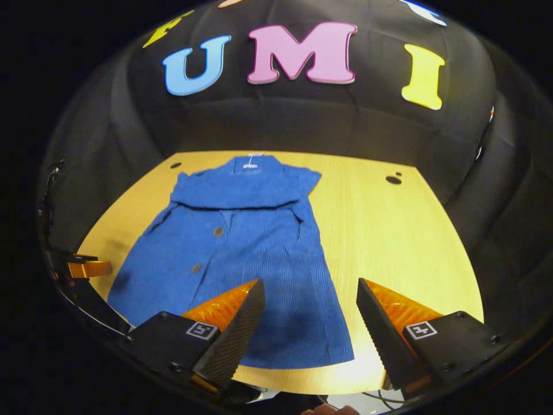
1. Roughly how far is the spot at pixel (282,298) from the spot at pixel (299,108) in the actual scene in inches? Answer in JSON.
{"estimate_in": 23.4}
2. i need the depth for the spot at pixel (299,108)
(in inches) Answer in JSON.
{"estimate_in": 20.6}
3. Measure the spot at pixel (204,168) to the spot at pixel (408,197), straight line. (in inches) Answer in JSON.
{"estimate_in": 26.4}
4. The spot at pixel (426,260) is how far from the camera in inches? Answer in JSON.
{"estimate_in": 9.5}
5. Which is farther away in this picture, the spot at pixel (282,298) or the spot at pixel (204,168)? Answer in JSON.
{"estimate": "spot at pixel (204,168)"}
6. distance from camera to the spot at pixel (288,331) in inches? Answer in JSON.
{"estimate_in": 7.0}
